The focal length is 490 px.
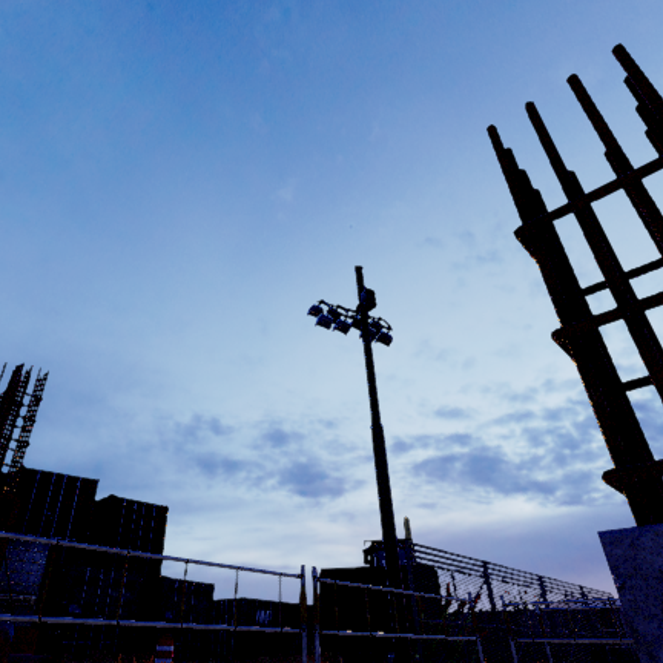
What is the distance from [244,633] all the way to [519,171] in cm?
2483

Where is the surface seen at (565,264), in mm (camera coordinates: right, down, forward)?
(834, -251, 1920)

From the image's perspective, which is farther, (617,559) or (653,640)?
(617,559)

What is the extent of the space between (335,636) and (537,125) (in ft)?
57.2

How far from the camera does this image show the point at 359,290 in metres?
16.3

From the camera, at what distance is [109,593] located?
14.1 metres

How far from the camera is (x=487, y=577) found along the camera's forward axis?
1400 centimetres

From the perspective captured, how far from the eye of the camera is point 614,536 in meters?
1.18

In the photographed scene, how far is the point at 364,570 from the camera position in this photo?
51.7ft

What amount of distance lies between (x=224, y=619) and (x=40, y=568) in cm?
1376

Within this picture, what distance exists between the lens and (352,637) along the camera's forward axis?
15763mm

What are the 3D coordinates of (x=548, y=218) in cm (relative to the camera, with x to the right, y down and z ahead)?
(67, -36, 164)

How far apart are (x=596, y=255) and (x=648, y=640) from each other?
3.16 ft

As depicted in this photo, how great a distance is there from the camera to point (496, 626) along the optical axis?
13358 millimetres

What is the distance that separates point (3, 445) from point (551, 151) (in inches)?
431

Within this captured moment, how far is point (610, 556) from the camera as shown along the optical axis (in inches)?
46.1

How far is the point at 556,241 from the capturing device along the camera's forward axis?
2.13m

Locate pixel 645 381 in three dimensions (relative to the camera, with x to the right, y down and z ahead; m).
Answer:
(1.01, 0.16, 1.77)

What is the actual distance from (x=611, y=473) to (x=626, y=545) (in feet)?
0.54
